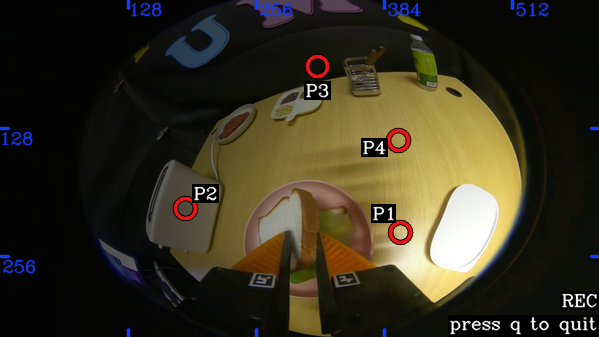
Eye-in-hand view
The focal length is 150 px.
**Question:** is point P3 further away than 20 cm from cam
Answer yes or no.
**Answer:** yes

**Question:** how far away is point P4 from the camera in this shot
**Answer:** In camera coordinates, point P4 has a depth of 22.9 cm.

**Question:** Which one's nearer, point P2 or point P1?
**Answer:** Between point P2 and point P1, the one closer to the camera is point P1.

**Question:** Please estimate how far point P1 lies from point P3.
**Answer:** In the real scene, point P1 and point P3 are separated by 59.4 cm, point to point.

